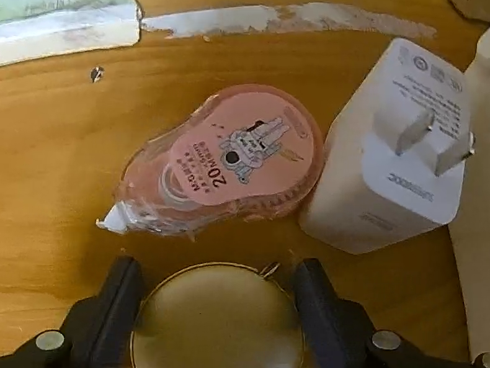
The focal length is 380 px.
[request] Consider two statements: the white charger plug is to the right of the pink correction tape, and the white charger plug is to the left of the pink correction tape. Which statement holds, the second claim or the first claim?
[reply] the first claim
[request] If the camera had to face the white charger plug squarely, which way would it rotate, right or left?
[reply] right
